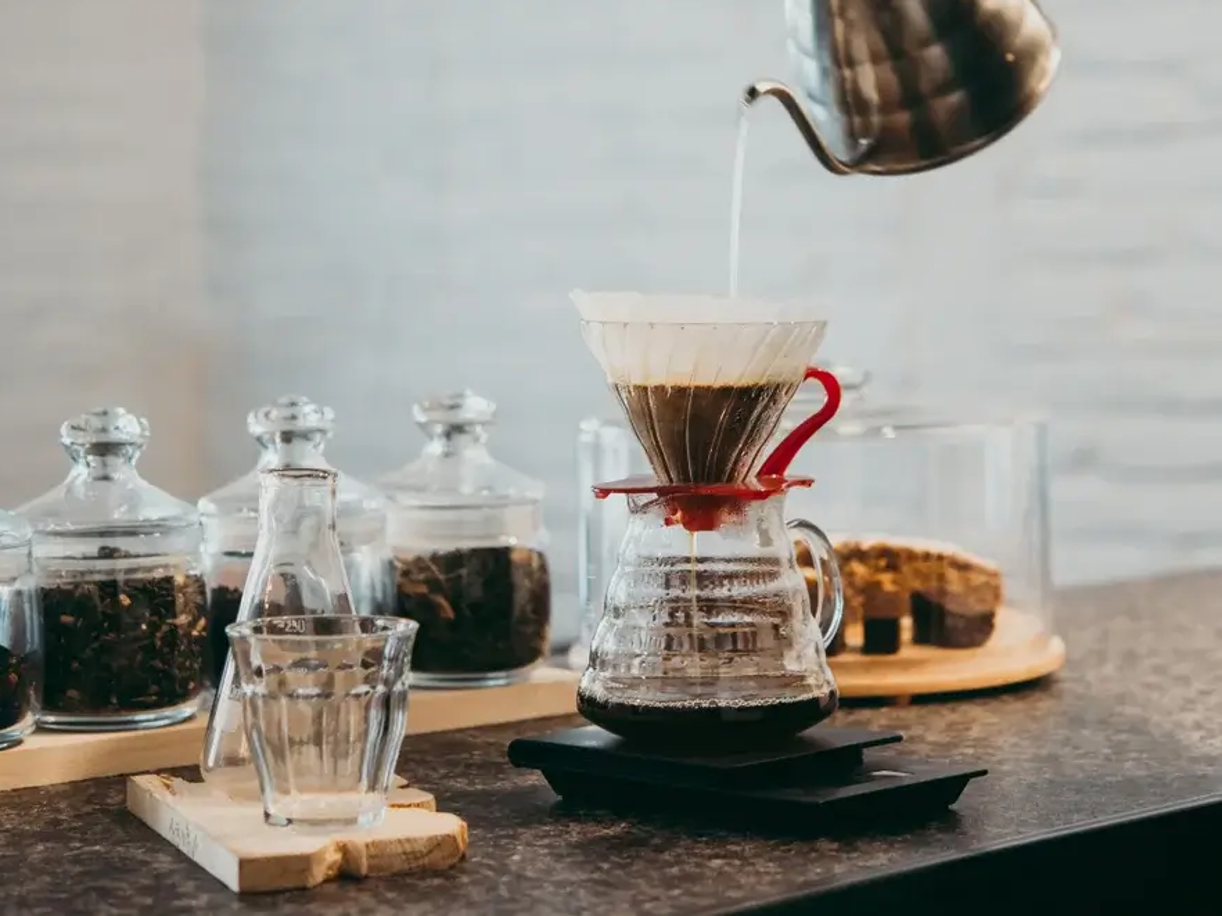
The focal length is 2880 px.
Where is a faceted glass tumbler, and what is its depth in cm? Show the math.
Position in the image: (324, 712)
Edge pixels: (322, 618), (327, 829)
Size in pixels = √((327 − 322)² + (829 − 618)²) = 211 px
True size ≈ 8.8 cm
Depth = focal length × true size ÷ size in pixels = 2880 × 8.8 ÷ 211 = 120.1 cm
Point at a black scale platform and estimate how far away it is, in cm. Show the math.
Position in the image: (750, 776)
Edge pixels: (513, 764), (978, 776)
Size in pixels = √((978 − 513)² + (776 − 764)²) = 465 px
True size ≈ 20.4 cm
Depth = focal length × true size ÷ size in pixels = 2880 × 20.4 ÷ 465 = 126.3 cm
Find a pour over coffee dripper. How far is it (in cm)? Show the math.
Position in the image: (711, 527)
Edge pixels: (703, 298), (715, 747)
Size in pixels = √((715 − 703)² + (747 − 298)²) = 449 px
True size ≈ 20.2 cm
Depth = focal length × true size ÷ size in pixels = 2880 × 20.2 ÷ 449 = 129.6 cm
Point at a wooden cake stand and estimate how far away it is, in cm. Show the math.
Position in the image: (952, 665)
Edge pixels: (833, 674), (1063, 646)
Size in pixels = √((1063 − 833)² + (674 − 646)²) = 232 px
True size ≈ 12.7 cm
Depth = focal length × true size ÷ size in pixels = 2880 × 12.7 ÷ 232 = 157.7 cm
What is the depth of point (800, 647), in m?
1.296
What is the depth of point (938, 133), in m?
1.395
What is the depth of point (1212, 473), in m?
2.137
